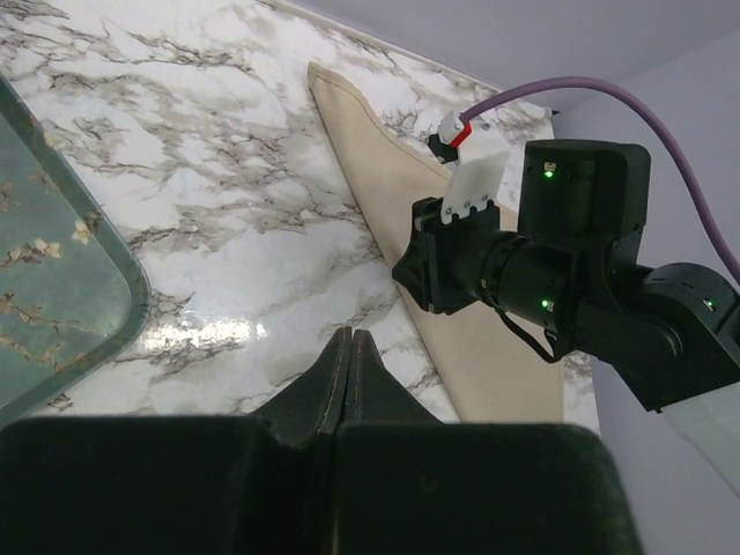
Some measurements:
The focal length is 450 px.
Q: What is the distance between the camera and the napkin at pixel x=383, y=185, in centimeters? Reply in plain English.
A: The z-distance from the camera to the napkin at pixel x=383, y=185 is 49 centimeters.
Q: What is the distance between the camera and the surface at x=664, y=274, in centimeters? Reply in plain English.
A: The z-distance from the camera to the surface at x=664, y=274 is 27 centimeters.
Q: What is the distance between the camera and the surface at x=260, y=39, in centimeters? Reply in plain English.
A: The z-distance from the camera to the surface at x=260, y=39 is 43 centimeters.
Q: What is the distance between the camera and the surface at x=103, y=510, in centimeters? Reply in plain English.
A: The z-distance from the camera to the surface at x=103, y=510 is 3 centimeters.
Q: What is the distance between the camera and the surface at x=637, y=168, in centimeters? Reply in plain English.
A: The z-distance from the camera to the surface at x=637, y=168 is 25 centimeters.
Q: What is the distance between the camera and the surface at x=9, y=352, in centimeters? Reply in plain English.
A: The z-distance from the camera to the surface at x=9, y=352 is 28 centimeters.
